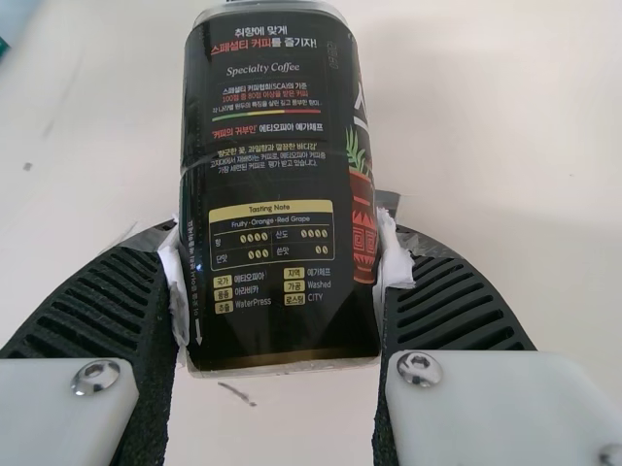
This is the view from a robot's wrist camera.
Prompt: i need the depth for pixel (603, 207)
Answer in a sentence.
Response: Its depth is about 17.9 cm.

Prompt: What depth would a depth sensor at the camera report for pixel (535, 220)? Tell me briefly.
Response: About 18.5 cm from the camera.

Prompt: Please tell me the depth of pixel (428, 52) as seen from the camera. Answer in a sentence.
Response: The camera is 24.0 cm from pixel (428, 52).

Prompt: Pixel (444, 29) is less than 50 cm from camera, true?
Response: Yep

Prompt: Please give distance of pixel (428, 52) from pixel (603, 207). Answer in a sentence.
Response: I'd say 13.5 cm.

